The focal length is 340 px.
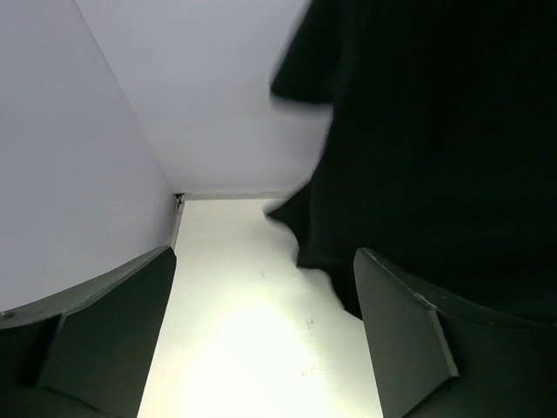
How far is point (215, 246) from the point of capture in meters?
0.728

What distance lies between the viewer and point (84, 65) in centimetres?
50.6

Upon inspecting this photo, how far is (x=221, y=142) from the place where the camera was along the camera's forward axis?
706mm

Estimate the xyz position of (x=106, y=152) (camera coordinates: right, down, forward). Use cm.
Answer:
(-27.7, -10.1, 55.6)

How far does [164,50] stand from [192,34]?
0.195 ft

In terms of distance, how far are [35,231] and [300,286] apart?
1.445 feet

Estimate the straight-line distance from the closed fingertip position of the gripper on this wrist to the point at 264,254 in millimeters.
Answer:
563

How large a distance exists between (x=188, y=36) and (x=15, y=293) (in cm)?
42.9

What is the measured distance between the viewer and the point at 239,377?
57.1cm

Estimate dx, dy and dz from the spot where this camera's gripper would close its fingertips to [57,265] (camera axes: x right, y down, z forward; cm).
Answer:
(-27.7, 4.9, 28.8)

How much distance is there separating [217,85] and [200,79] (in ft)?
0.098

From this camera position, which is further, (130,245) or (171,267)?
(130,245)

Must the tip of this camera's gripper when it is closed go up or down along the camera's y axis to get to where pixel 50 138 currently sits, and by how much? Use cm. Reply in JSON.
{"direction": "up", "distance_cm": 11.4}

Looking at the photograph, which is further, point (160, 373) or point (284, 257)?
point (284, 257)

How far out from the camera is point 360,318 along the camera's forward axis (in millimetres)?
612

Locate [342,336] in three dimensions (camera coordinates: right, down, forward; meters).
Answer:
(0.119, 0.216, 0.598)

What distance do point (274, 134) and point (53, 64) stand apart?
38.0cm

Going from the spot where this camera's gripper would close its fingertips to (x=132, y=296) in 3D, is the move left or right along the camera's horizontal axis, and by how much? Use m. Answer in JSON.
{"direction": "left", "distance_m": 0.041}

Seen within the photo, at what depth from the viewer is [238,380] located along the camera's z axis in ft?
1.867

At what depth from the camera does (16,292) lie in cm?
37.3

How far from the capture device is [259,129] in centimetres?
67.4

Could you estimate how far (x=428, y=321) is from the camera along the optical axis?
75 mm

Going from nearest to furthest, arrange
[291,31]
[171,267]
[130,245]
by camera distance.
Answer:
1. [171,267]
2. [291,31]
3. [130,245]

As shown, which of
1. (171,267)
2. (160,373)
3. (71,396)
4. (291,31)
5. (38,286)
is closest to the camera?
(71,396)

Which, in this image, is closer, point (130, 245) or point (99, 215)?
point (99, 215)

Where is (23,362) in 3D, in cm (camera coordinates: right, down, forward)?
(-4.8, 2.8, 6.4)

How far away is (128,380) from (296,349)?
1.720ft
